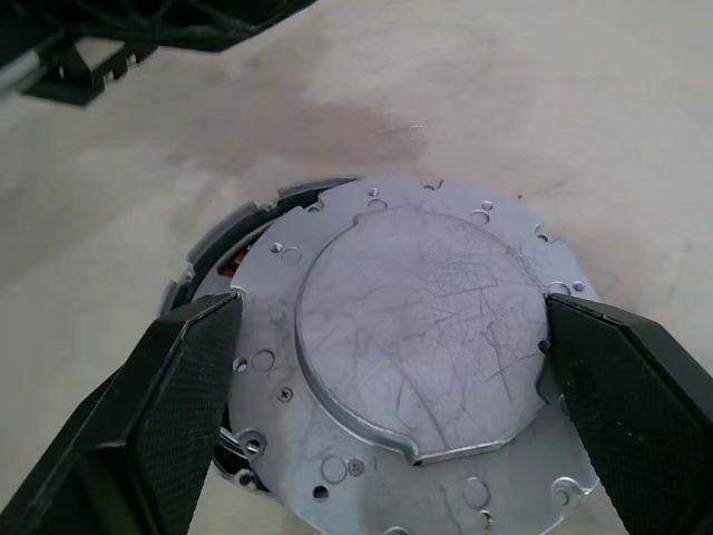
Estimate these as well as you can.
I want to know how far the surface at (x=443, y=79) is from the camera.
[A] 20.7 centimeters [B] 40.3 centimeters
[A]
Can you measure the surface at (x=399, y=93) to the silvery lid seen at (x=412, y=336)?
[A] 29.0 centimeters [B] 15.0 centimeters
[B]
Tell me the distance from the camera to the silvery lid seen at (x=412, y=336).
[A] 19.0 centimeters [B] 4.4 centimeters [C] 9.2 centimeters [D] 39.4 centimeters
[C]
How much distance separates the camera from the surface at (x=582, y=358)?
[A] 8.1 centimeters [B] 4.1 centimeters
[A]
Between the surface at (x=215, y=357) and the surface at (x=399, y=93), what's closest to the camera?
[A] the surface at (x=215, y=357) [B] the surface at (x=399, y=93)
[A]
Measure how far the surface at (x=582, y=358) and the surface at (x=215, y=357) are from each other.
[A] 6.8 centimeters [B] 3.1 centimeters
[A]
Please tell me whether the surface at (x=635, y=333) or the surface at (x=323, y=328) is farther from the camera.
[A] the surface at (x=323, y=328) [B] the surface at (x=635, y=333)
[A]
What is the true 3D distance from the surface at (x=626, y=326) to the surface at (x=323, y=328)?
[A] 5.5 centimeters [B] 9.5 centimeters
[A]
